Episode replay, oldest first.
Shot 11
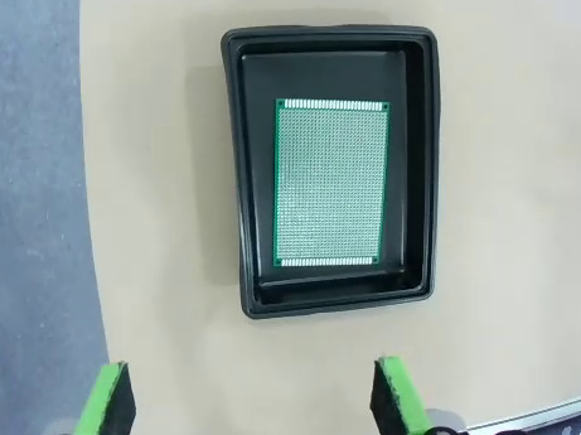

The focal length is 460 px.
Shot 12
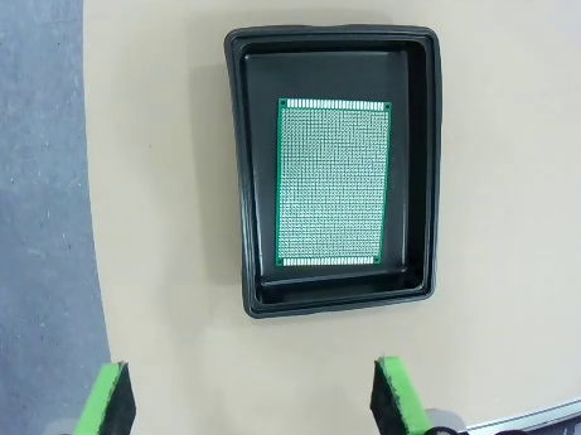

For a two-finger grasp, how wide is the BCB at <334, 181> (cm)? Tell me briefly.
Somewhere near 8.1 centimeters.

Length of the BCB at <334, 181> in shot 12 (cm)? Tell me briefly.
Estimated 11.8 centimeters.

